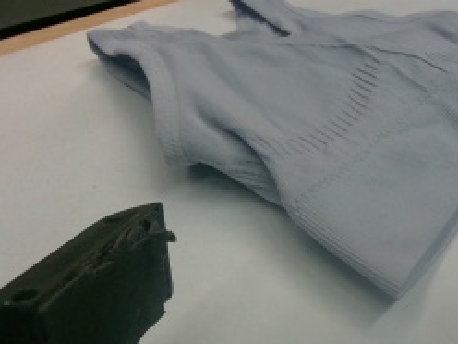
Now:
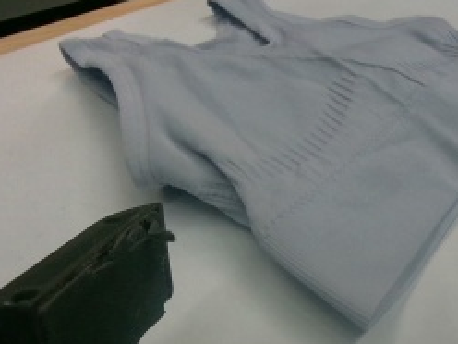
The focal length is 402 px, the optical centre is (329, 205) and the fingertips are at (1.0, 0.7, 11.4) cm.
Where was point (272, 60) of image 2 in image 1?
[296, 47]
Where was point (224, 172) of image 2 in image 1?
[254, 149]
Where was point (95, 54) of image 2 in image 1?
[123, 42]
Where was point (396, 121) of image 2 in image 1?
[419, 105]
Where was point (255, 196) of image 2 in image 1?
[285, 171]
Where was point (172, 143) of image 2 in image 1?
[203, 122]
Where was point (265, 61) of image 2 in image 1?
[289, 49]
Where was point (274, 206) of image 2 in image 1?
[304, 180]
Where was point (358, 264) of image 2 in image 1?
[387, 237]
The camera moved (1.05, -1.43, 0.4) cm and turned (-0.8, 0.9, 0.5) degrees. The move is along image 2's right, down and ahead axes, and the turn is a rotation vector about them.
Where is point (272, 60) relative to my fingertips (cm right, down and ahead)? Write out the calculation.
In image 1: (296, 47)
Lens distortion: small
Without the rotation = (296, 47) rotated by (0.8, -0.9, -0.5) degrees = (288, 41)
Disparity in y = 41 - 60 = -19 px
Pixels from centre = 41 - 205 = -164 px
Depth = (focal length × move down - pixels from centre × move ahead) / disparity = (402 × (-1.43) - (-164) × 0.4) / (-19) = (-574.86 - (-65.6)) / (-19) = -509.26 / (-19) = 26.8 cm
Right of the camera = (x - centre x) × depth / focal length = (272 - 329) × 26.8 / 402 = -3.8 cm
Down from the camera = (y - centre y) × depth / focal length = (60 - 205) × 26.8 / 402 = -9.7 cm
From the fingertips = (right, down, depth) - fingertips = (-3.8, -9.7, 26.8) - (1.0, 0.7, 11.4) = (-4.8, -10.4, 15.4) cm
Would the fingertips close on that exact spot? no
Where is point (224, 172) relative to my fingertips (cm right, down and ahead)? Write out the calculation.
In image 1: (254, 149)
Lens distortion: small
Without the rotation = (254, 149) rotated by (0.8, -0.9, -0.5) degrees = (247, 144)
Disparity in y = 144 - 172 = -28 px
Pixels from centre = 144 - 205 = -61 px
Depth = (focal length × move down - pixels from centre × move ahead) / disparity = (402 × (-1.43) - (-61) × 0.4) / (-28) = (-574.86 - (-24.4)) / (-28) = -550.46 / (-28) = 19.7 cm
Right of the camera = (x - centre x) × depth / focal length = (224 - 329) × 19.7 / 402 = -5.1 cm
Down from the camera = (y - centre y) × depth / focal length = (172 - 205) × 19.7 / 402 = -1.6 cm
From the fingertips = (right, down, depth) - fingertips = (-5.1, -1.6, 19.7) - (1.0, 0.7, 11.4) = (-6.1, -2.3, 8.3) cm
Would the fingertips close on that exact spot? no
